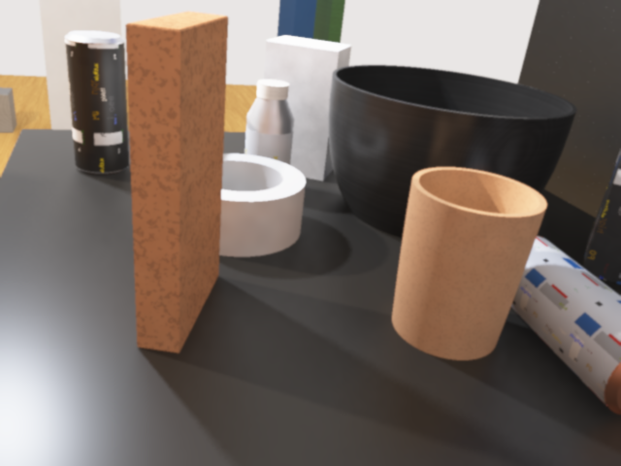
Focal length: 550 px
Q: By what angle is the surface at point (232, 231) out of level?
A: approximately 90 degrees
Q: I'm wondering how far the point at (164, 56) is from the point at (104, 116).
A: approximately 314 mm
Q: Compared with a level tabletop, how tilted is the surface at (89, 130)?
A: approximately 90 degrees
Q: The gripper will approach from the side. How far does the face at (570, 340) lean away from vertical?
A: approximately 5 degrees
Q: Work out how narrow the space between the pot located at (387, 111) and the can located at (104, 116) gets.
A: approximately 202 mm
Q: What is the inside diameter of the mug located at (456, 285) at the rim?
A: approximately 72 mm
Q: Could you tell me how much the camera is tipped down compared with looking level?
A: approximately 25 degrees
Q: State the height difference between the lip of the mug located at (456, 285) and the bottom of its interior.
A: approximately 98 mm
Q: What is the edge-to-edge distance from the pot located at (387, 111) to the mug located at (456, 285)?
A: approximately 31 mm
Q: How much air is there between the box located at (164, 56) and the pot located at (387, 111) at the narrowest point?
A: approximately 142 mm
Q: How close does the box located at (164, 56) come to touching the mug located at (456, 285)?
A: approximately 124 mm
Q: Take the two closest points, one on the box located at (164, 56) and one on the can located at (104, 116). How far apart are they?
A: approximately 207 mm
